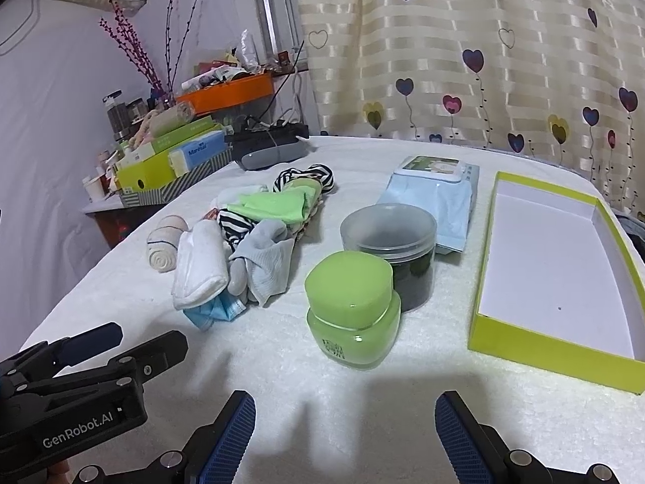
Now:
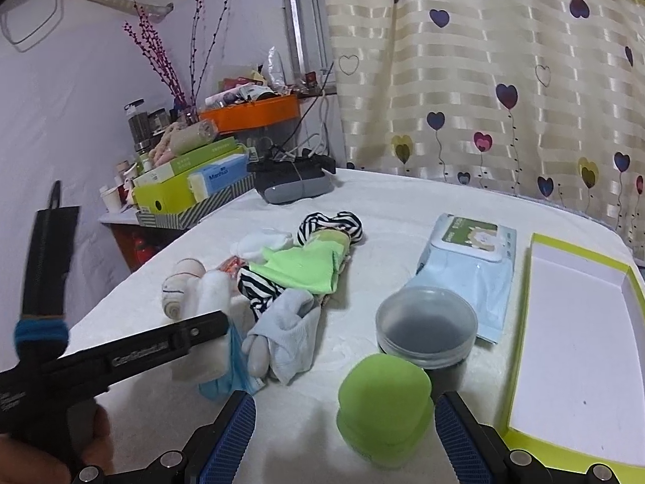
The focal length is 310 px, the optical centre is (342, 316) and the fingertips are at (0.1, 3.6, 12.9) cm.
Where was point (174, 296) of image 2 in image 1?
[158, 246]
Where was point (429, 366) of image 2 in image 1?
[394, 260]
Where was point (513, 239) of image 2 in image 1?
[474, 171]
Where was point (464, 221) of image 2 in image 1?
[426, 158]
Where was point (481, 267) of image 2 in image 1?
[440, 186]
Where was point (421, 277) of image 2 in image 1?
[384, 198]
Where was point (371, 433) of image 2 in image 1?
[339, 315]
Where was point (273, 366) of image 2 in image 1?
[251, 285]
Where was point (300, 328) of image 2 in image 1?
[275, 248]
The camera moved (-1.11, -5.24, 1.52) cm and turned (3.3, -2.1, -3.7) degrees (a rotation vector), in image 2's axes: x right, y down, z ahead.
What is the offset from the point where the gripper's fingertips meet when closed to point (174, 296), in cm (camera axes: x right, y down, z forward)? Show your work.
In image 1: (158, 246)
Lens distortion: too large to triangulate
Estimated depth ≈ 29.1 cm
Right of the camera ≈ -17.6 cm
Down from the camera ≈ -2.1 cm
Offset = (right, down, depth) - fingertips = (-17.6, -2.1, 29.1) - (0.1, 3.6, 12.9) = (-17.7, -5.7, 16.2) cm
Would the fingertips close on that exact spot? no
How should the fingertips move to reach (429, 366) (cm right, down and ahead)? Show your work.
In image 1: (394, 260)
Lens distortion: small
With the camera's turn undone = (394, 260) rotated by (-3.3, 2.1, 3.7) degrees = (408, 282)
Disparity in y = 282 - 366 = -84 px
Pixels from centre = 282 - 316 = -34 px
Depth = (focal length · move down - pixels from centre · move ahead) / disparity = (310 · (-5.24) - (-34) · 1.52) / (-84) = (-1624.4 - (-51.68)) / (-84) = -1572.72 / (-84) = 18.7 cm
Right of the camera ≈ 5.5 cm
Down from the camera ≈ 3.1 cm
Offset = (right, down, depth) - fingertips = (5.5, 3.1, 18.7) - (0.1, 3.6, 12.9) = (5.4, -0.5, 5.8) cm
Would the fingertips close on that exact spot? no
